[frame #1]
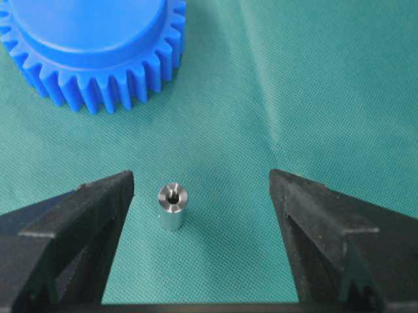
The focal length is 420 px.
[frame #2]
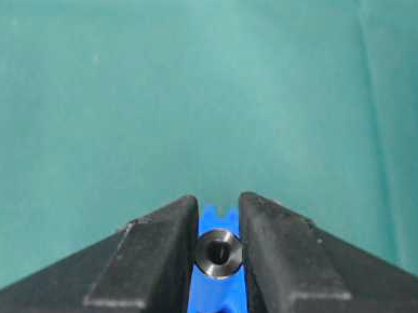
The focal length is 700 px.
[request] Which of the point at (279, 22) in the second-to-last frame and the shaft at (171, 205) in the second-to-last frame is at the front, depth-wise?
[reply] Depth-wise, of the point at (279, 22) in the second-to-last frame and the shaft at (171, 205) in the second-to-last frame, the nearer is the shaft at (171, 205) in the second-to-last frame.
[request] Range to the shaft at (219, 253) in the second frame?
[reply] In camera coordinates, the shaft at (219, 253) in the second frame has a depth of 15.9 cm.
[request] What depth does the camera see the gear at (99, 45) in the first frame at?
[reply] By my estimate, the gear at (99, 45) in the first frame is 18.3 cm from the camera.
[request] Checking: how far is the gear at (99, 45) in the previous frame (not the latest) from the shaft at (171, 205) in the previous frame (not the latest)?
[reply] From the gear at (99, 45) in the previous frame (not the latest) to the shaft at (171, 205) in the previous frame (not the latest) it is 7.8 cm.
